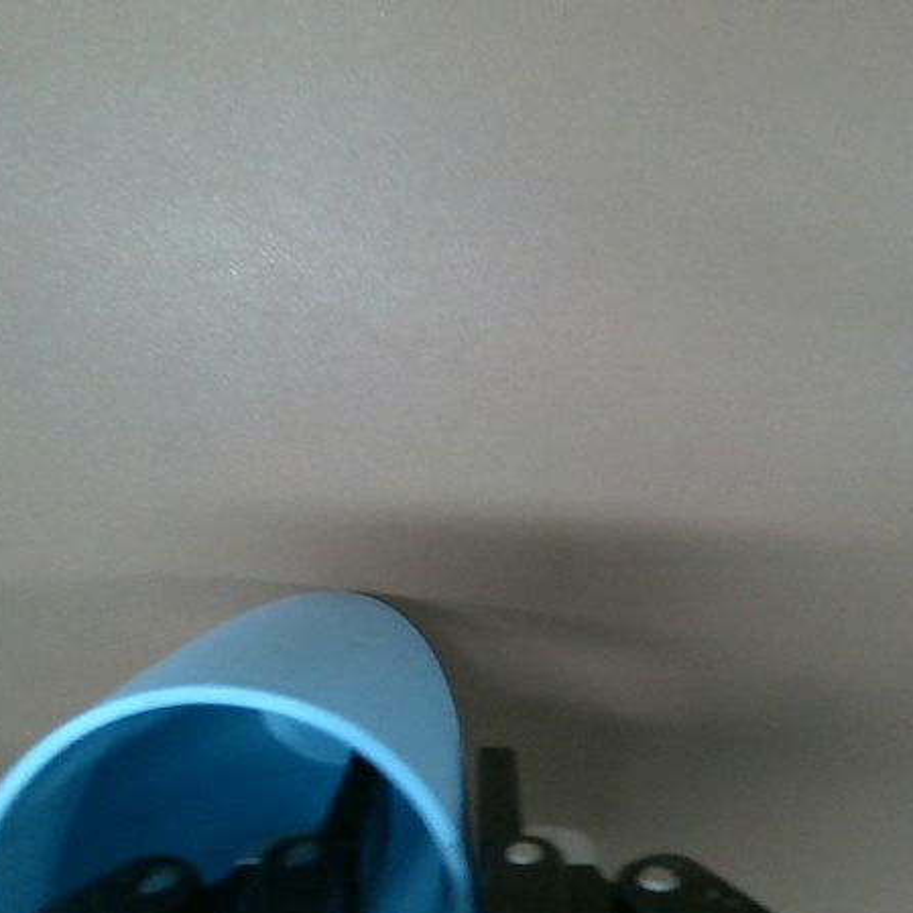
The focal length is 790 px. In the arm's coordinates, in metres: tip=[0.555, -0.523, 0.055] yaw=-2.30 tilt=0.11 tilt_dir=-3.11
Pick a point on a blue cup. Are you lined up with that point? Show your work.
Blue cup: at (230, 781)
Spot straight below the gripper: (427, 680)
Offset right in the picture ≈ -0.048 m
Offset up in the picture ≈ -0.009 m
Picture right, in the arm's axes = (cos(yaw), sin(yaw)) = (cos(-2.30), sin(-2.30)) = (-0.666, -0.746)
Picture up, in the arm's axes = (-sin(yaw), cos(yaw)) = (0.746, -0.666)
Move = offset right × picture right + offset up × picture up = -0.048 × (-0.666, -0.746) + (-0.009) × (0.746, -0.666) = (0.025, 0.042) m
Target = tip + move = (0.555, -0.523) + (0.025, 0.042) = (0.580, -0.481) m
Length of the move = √(0.025² + 0.042²) = 0.049 m
Lined up (within 0.02 m)? 0.049 ≥ 0.02, so no
